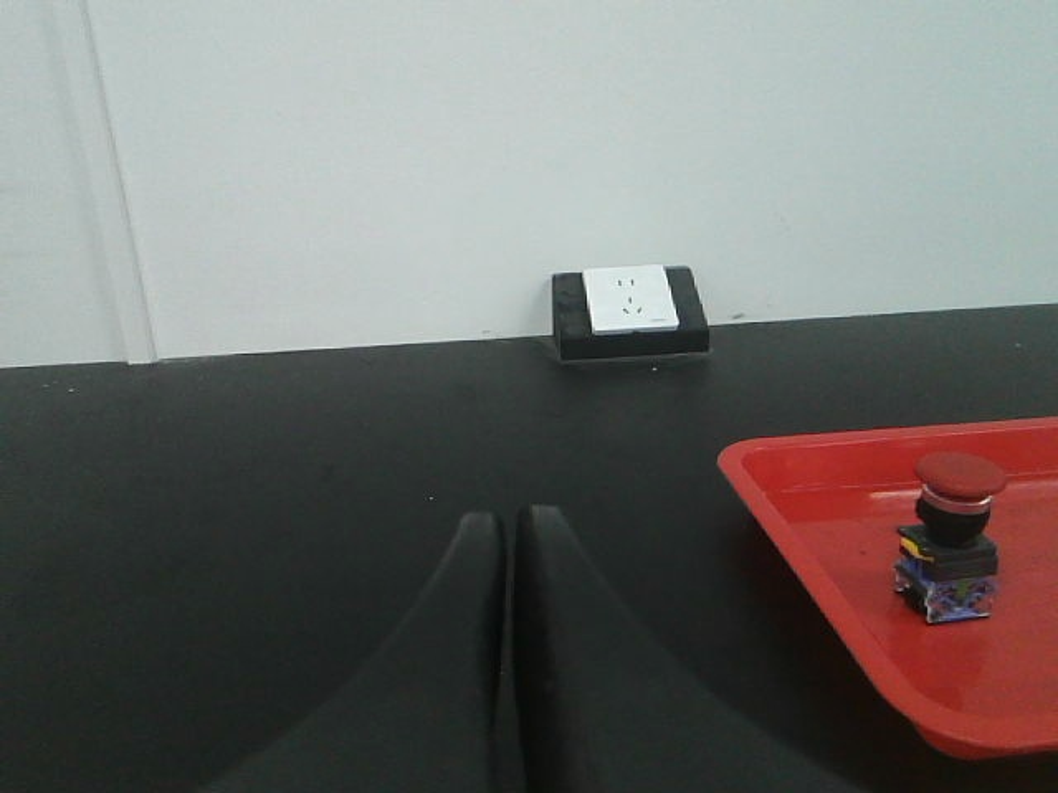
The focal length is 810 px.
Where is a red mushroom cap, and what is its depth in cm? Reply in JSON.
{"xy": [967, 478], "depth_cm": 38.0}
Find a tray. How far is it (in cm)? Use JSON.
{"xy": [976, 684], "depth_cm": 35.6}
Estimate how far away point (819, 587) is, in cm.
37.7
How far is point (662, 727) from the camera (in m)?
0.067
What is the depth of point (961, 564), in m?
0.387
